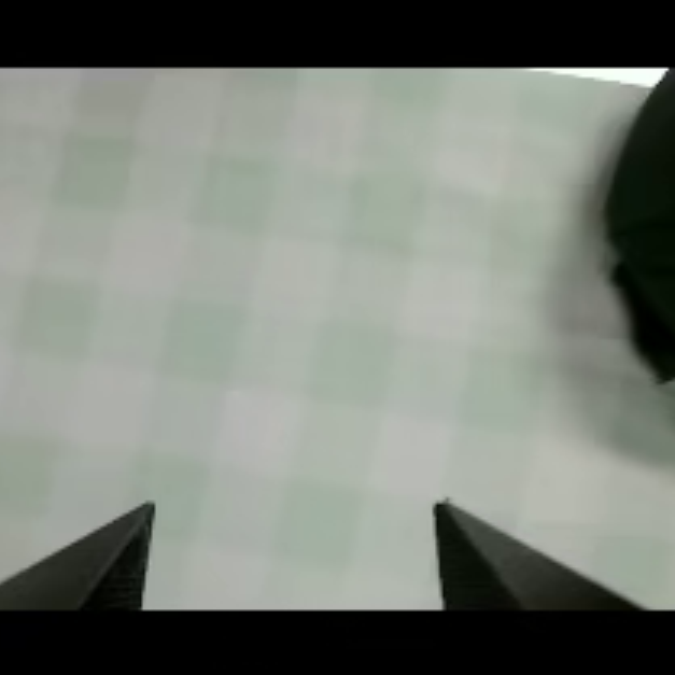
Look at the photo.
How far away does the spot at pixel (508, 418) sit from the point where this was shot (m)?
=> 0.384 meters.
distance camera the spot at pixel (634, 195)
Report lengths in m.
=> 0.358 meters.
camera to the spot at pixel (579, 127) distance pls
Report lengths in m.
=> 0.416 meters.
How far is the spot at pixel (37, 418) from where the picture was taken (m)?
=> 0.372 meters.
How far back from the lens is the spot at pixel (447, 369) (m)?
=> 0.387 meters.
